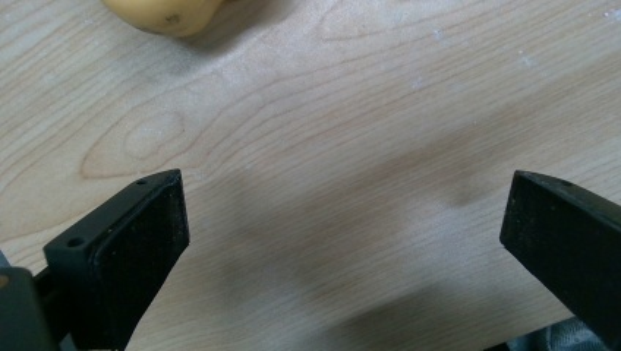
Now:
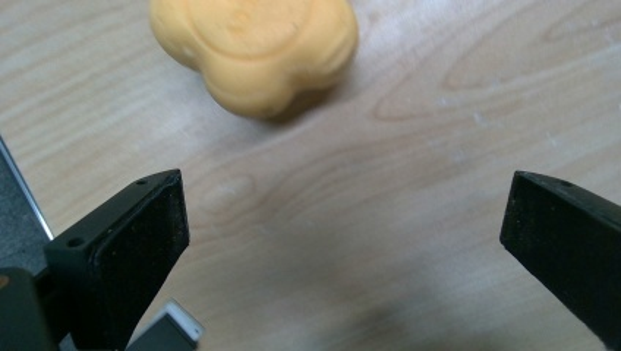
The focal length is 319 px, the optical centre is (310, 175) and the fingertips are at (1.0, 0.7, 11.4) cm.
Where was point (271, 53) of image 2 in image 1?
out of view
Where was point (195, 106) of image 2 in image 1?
[107, 31]
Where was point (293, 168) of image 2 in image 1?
[225, 103]
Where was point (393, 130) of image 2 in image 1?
[340, 53]
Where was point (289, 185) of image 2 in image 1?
[221, 122]
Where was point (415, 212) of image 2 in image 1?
[366, 150]
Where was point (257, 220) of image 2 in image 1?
[188, 164]
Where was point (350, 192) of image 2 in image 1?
[292, 128]
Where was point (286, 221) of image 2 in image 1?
[221, 164]
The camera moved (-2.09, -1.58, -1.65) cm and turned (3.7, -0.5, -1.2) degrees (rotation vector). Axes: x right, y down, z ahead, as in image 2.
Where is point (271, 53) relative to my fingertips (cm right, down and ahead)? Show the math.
Match in image 1: out of view, so can't triangulate
Estimated depth ~ 9.0 cm
Right of the camera = (x - centre x) * depth / focal length = (271 - 310) * 9.0 / 319 = -1.1 cm
Down from the camera = (y - centre y) * depth / focal length = (53 - 175) * 9.0 / 319 = -3.4 cm
From the fingertips = (right, down, depth) - fingertips = (-1.1, -3.4, 9.0) - (1.0, 0.7, 11.4) = (-2.1, -4.1, -2.4) cm
Would closing now pinch that exact spot? no
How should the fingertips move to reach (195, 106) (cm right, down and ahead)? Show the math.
Match in image 1: (107, 31)
Lens distortion: small
Corrected for the turn = (107, 31) rotated by (-3.7, 0.5, 1.2) degrees = (119, 52)
Parallax in x = 119 - 195 = -76 px
Pixels from centre = 119 - 310 = -191 px
Depth = (focal length * move right - pixels from centre * move ahead) / parallax = (319 * (-2.09) - (-191) * (-1.65)) / (-76) = (-666.71 - 315.15) / (-76) = -981.86 / (-76) = 12.9 cm
Right of the camera = (x - centre x) * depth / focal length = (195 - 310) * 12.9 / 319 = -4.7 cm
Down from the camera = (y - centre y) * depth / focal length = (106 - 175) * 12.9 / 319 = -2.8 cm
From the fingertips = (right, down, depth) - fingertips = (-4.7, -2.8, 12.9) - (1.0, 0.7, 11.4) = (-5.7, -3.5, 1.5) cm
Would closing now pinch that exact spot? no
